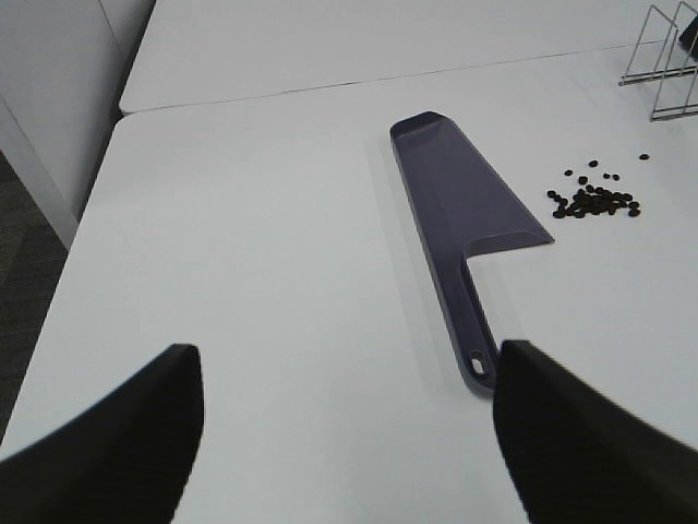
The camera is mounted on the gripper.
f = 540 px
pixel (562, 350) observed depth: 40.4 cm
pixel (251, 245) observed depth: 49.7 cm
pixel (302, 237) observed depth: 49.9 cm
